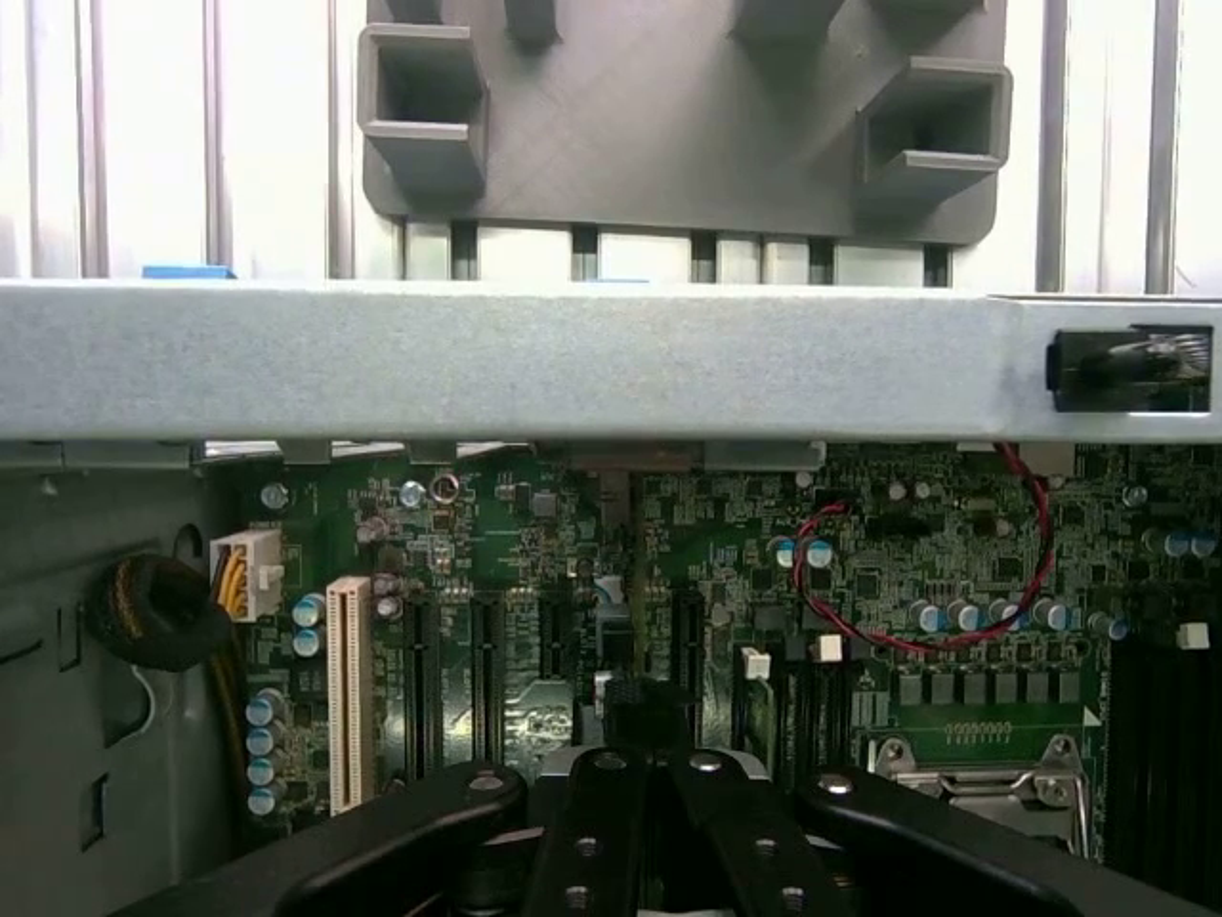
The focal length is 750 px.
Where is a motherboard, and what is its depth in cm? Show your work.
Location: (531, 581)
Edge pixels: (244, 636), (1113, 651)
Size in the image = sqrt((1113 - 244)^2 + (651 - 636)^2) = 869 px
Real size: about 27.5 cm
Depth = focal length * real size / size in the image = 750 * 27.5 / 869 = 23.7 cm
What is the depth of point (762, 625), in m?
0.232
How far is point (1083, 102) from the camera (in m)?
0.256
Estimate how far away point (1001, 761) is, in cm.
24.0
